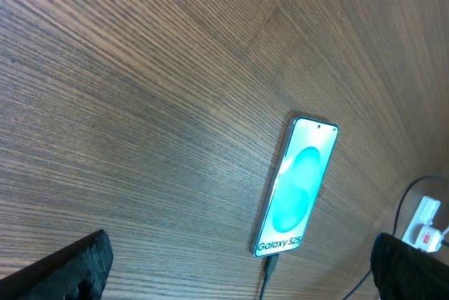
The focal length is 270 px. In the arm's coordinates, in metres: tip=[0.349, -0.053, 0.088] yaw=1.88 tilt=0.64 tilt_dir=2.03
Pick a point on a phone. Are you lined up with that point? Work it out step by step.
Phone: pixel (310, 136)
Going straight down, the gripper lands at: (147, 155)
Offset right in the picture ≈ 0.150 m
Offset up in the picture ≈ -0.013 m (as if seen from straight overhead; perspective puts the point's pixel above the landing spot)
Picture right, in the arm's axes = (cos(yaw), sin(yaw)) = (cos(1.88), sin(1.88)) = (-0.304, 0.953)
Picture up, in the arm's axes = (-sin(yaw), cos(yaw)) = (-0.953, -0.304)
Move = offset right * picture right + offset up * picture up = 0.150 * (-0.304, 0.953) + (-0.013) * (-0.953, -0.304) = (-0.033, 0.147) m
New position = tip + move = (0.349, -0.053) + (-0.033, 0.147) = (0.316, 0.094) m
Distance to move = sqrt((-0.033)^2 + 0.147^2) = 0.151 m
Lined up (within 0.02 m)? 0.151 >= 0.02, so no
